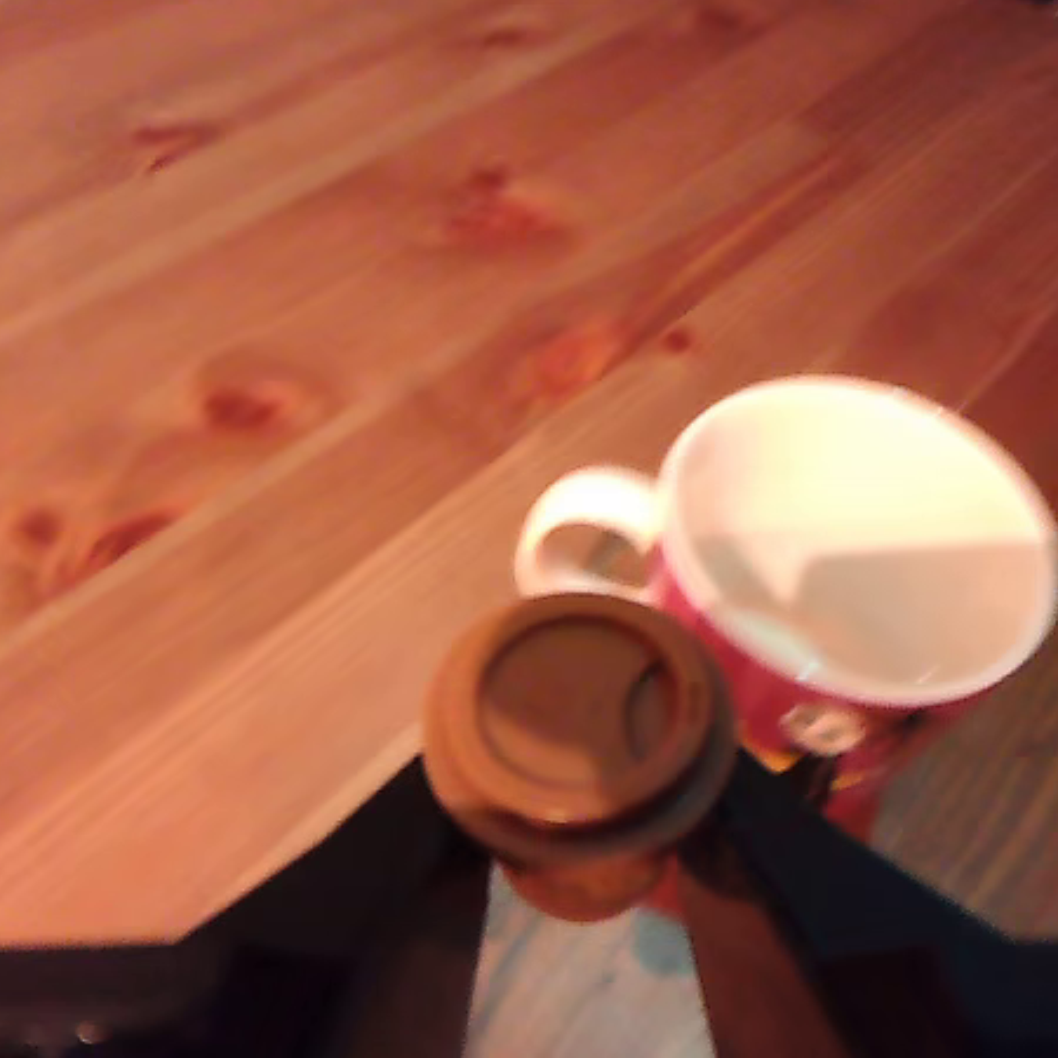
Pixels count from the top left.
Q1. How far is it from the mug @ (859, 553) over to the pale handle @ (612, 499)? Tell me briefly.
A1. Straight-line distance, the mug @ (859, 553) to the pale handle @ (612, 499): 2.4 inches.

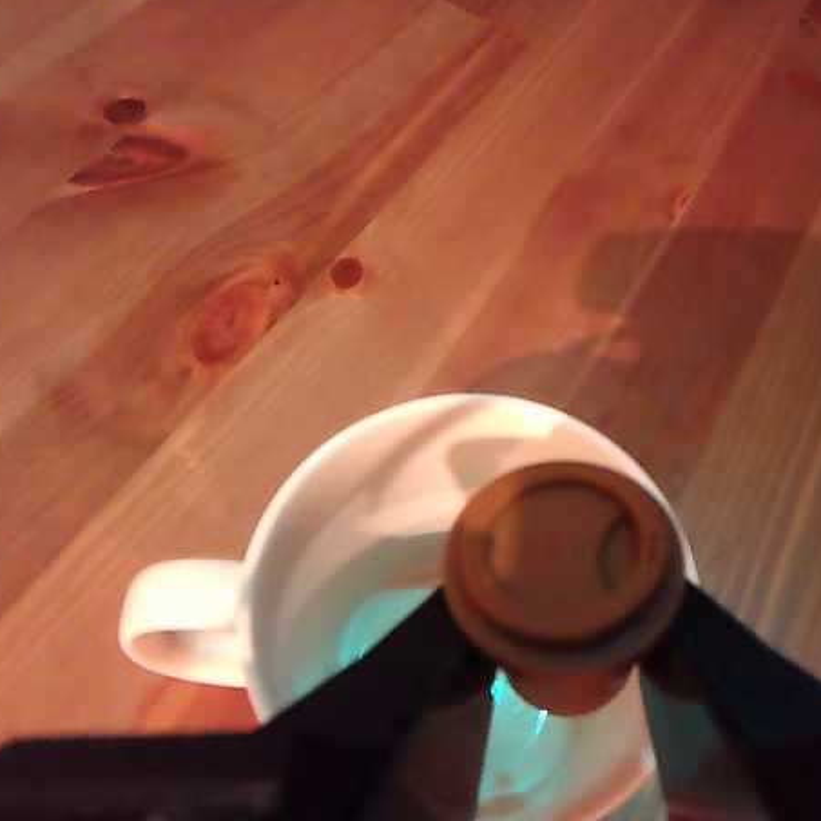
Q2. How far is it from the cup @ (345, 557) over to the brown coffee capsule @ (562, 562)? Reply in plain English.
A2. Straight-line distance, the cup @ (345, 557) to the brown coffee capsule @ (562, 562): 3.3 inches.

